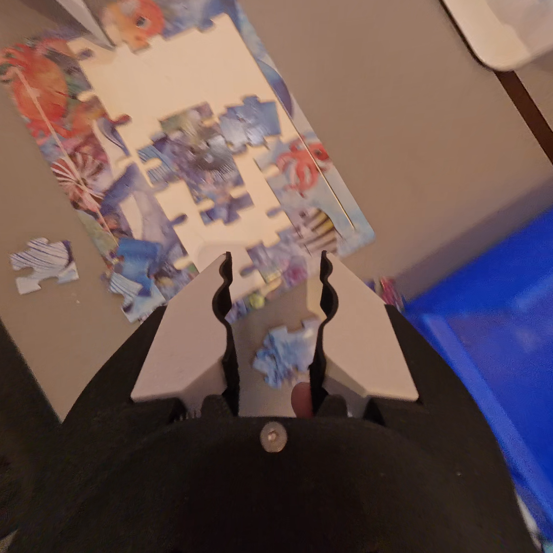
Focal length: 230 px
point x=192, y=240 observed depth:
0.20 m
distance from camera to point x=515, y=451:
0.16 m
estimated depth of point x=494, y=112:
0.23 m
